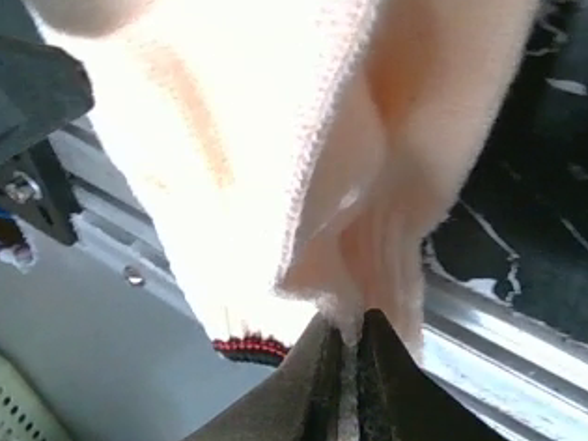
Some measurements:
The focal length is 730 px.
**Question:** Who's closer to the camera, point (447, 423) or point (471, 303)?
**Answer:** Point (447, 423)

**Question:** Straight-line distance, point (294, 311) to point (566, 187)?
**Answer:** 6.6 centimeters

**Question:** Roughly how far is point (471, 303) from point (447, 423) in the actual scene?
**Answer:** 8.9 centimeters

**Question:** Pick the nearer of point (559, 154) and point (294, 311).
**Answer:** Point (559, 154)

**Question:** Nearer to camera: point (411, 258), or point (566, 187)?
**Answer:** Point (566, 187)

